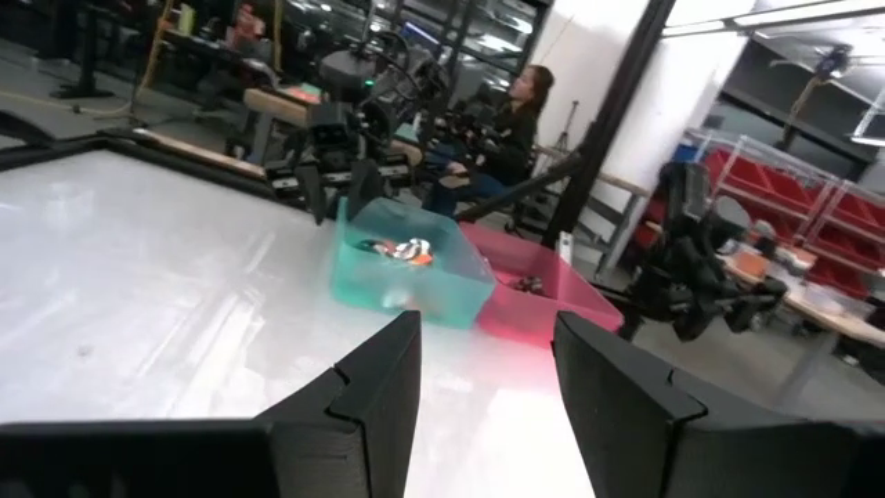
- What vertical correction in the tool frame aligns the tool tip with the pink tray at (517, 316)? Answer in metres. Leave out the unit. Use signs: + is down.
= 0.203
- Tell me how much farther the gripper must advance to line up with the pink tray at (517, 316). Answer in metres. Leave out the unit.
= 0.392
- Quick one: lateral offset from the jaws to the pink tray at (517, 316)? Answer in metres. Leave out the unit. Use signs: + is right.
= 0.075
